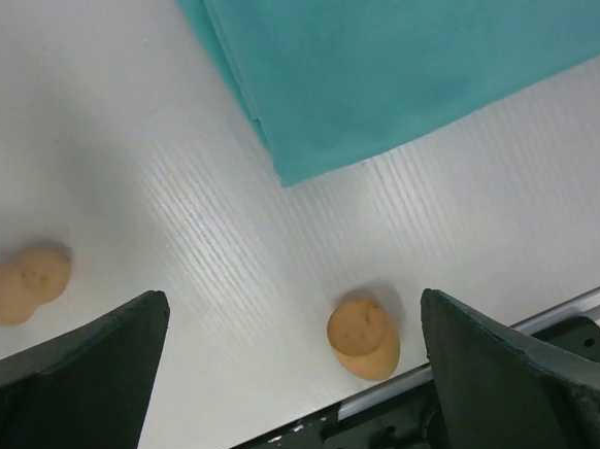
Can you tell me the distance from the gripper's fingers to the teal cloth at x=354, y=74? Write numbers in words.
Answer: Thirteen centimetres.
